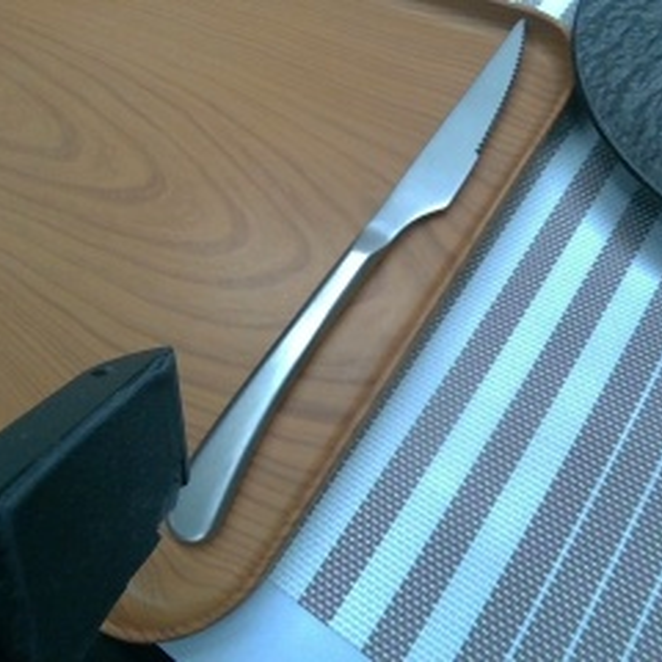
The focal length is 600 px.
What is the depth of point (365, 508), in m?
0.181
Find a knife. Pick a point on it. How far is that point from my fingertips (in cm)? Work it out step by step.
Where the fingertips would meet: at (471, 365), depth ≈ 11.2 cm
Knife: at (426, 188), depth ≈ 22.3 cm
Ahead = object depth - fingertip depth = 22.3 - 11.2 = 11.1 cm
Right of the fingertips ≈ -0.8 cm
Down from the fingertips ≈ -5.9 cm
Straight-line distance = √(ahead² + right² + down²) = √(11.1² + (-0.8)² + (-5.9)²) = 12.6 cm
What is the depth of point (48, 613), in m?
0.060
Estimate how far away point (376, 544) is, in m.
0.176
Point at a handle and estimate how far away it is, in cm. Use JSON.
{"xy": [227, 448], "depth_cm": 18.6}
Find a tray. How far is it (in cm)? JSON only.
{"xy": [122, 161], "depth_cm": 24.6}
